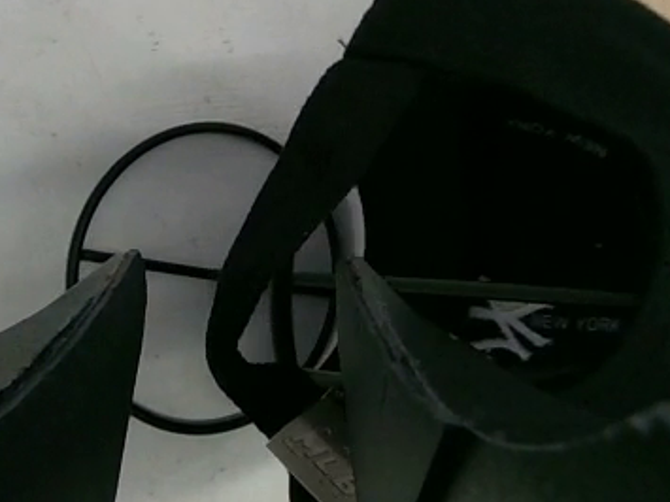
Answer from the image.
What lateral offset separates the cap seen at x=504, y=61 from the gripper's fingertips? In meters, please. A rough figure will do. right 0.05
How much more forward travel do the fingers need to be level with the cap seen at x=504, y=61? In meters, please. A rough figure will do. Digits only. 0.03
